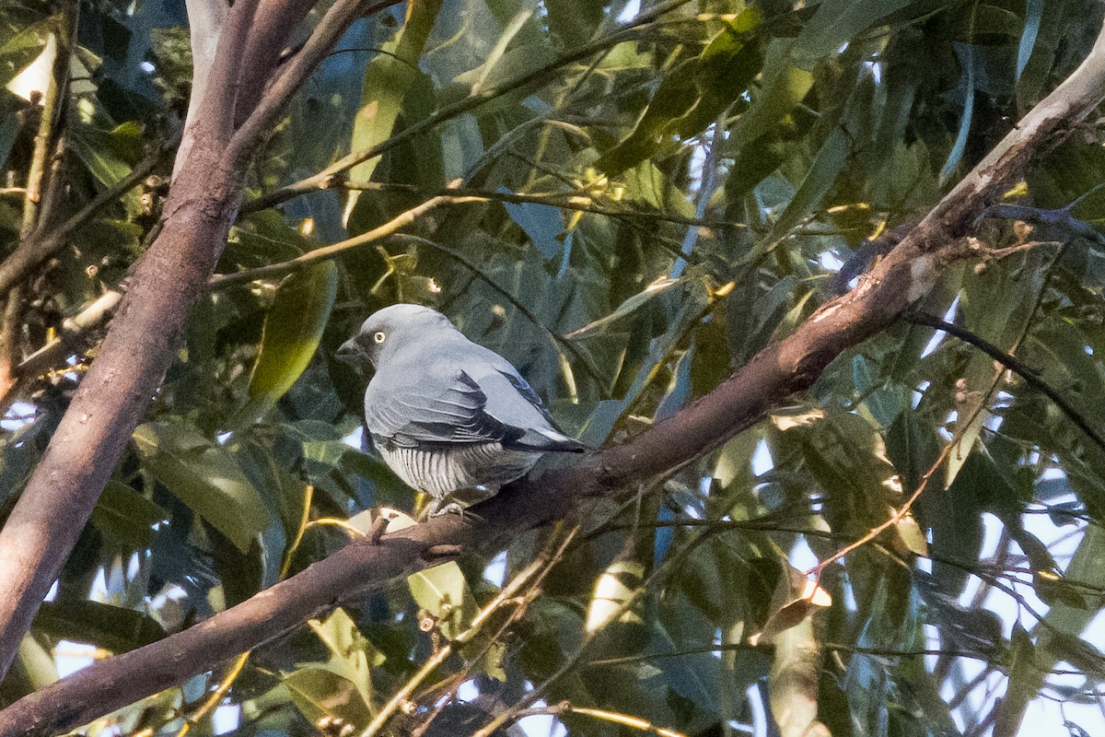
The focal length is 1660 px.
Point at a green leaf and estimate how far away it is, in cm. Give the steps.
Position in the image: (292, 333)
Endpoints: (254, 415), (325, 261)
Span in pixels = √((325 − 254)² + (415 − 261)²) = 170 px
Physical span ≈ 9.4 cm
Depth = focal length × physical span / span in pixels = 1660 × 9.4 / 170 = 91.8 cm
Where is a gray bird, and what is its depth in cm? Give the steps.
Position in the image: (447, 406)
Endpoints: (359, 332), (525, 473)
Span in pixels = √((525 − 359)² + (473 − 332)²) = 218 px
Physical span ≈ 12.6 cm
Depth = focal length × physical span / span in pixels = 1660 × 12.6 / 218 = 95.9 cm
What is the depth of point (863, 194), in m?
0.95
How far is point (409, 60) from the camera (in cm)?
91.8
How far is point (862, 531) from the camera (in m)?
0.93
